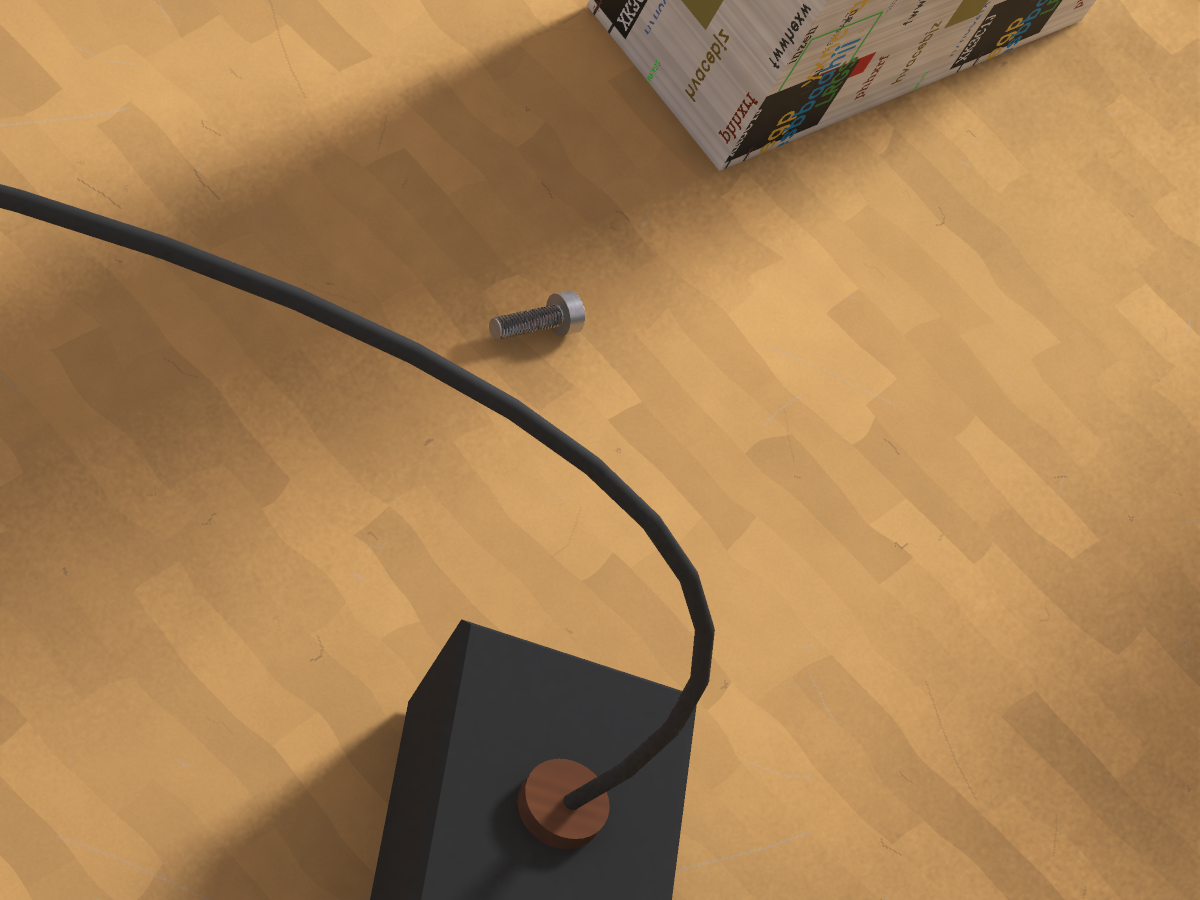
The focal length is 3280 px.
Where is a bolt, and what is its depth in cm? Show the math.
Location: (552, 316)
Edge pixels: (489, 328), (584, 309)
Size in the image = √((584 - 489)² + (328 - 309)²) = 97 px
Real size ≈ 2.6 cm
Depth = focal length × real size / size in the image = 3280 × 2.6 / 97 = 87.9 cm
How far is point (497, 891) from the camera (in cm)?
70.8
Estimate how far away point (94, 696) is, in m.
0.748
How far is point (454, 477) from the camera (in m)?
0.821
